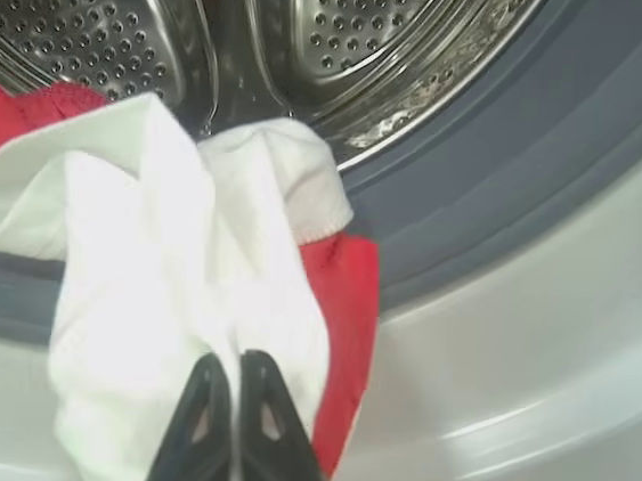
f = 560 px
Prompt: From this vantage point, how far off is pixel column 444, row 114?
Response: approx. 7.5 inches

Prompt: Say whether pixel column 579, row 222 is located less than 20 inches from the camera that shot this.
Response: yep

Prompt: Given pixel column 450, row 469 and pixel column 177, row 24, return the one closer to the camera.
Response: pixel column 450, row 469

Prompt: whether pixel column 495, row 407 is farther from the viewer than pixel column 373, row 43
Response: nope

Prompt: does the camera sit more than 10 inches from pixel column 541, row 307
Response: nope

